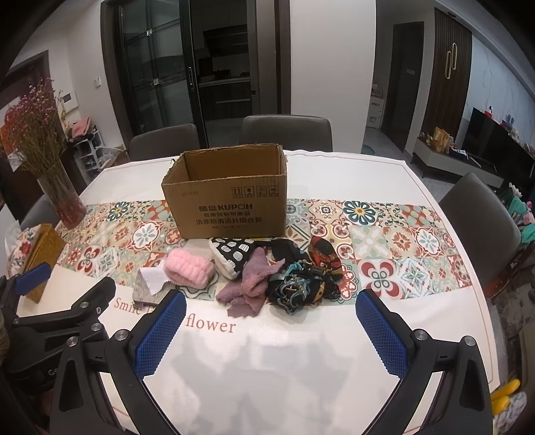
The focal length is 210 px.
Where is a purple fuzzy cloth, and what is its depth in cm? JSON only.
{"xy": [246, 293], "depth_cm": 31.7}
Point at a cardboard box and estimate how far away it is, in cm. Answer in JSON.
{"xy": [220, 192], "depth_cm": 35.3}
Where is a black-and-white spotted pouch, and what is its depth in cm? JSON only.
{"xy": [231, 253], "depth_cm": 35.0}
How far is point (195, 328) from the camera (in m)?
0.312
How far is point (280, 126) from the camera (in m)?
0.751
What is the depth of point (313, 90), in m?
1.196
